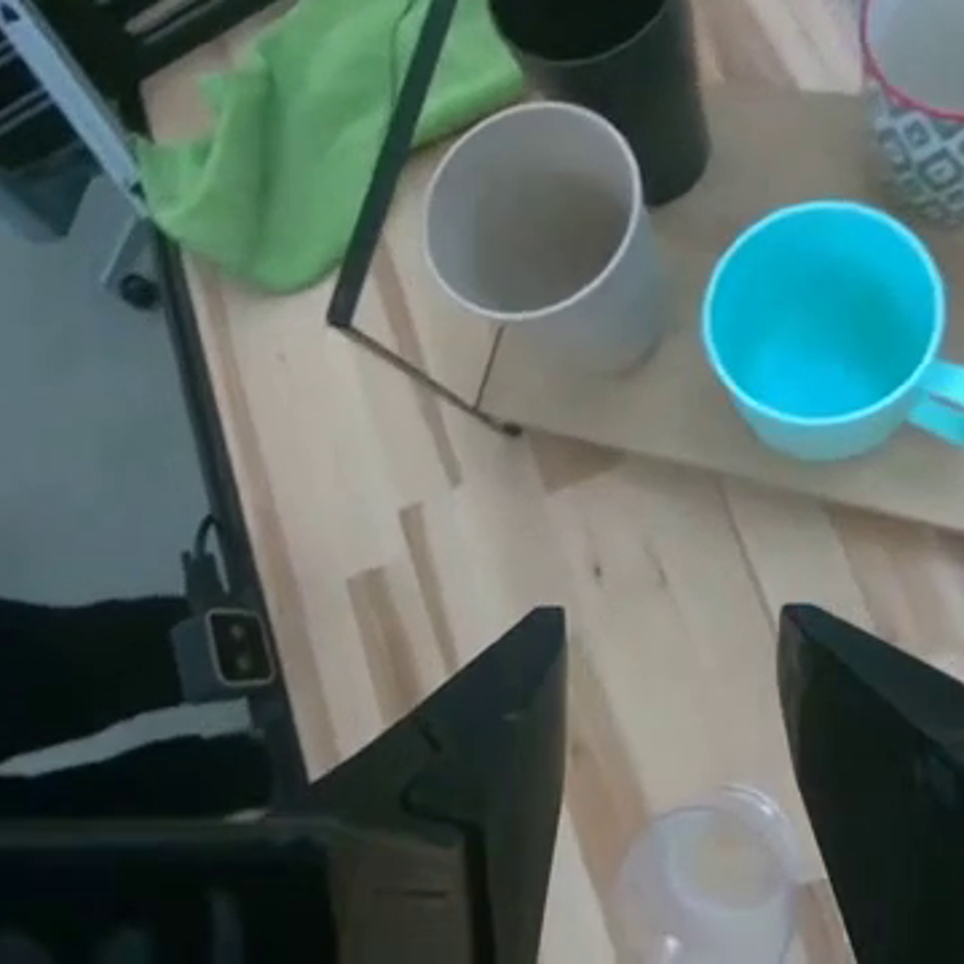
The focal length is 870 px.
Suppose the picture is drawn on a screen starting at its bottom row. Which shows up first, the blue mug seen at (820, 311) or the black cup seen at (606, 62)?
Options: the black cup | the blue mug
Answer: the blue mug
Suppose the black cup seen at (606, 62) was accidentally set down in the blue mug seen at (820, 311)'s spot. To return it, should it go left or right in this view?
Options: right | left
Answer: left
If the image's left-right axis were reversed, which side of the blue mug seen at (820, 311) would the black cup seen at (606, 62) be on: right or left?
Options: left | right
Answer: right
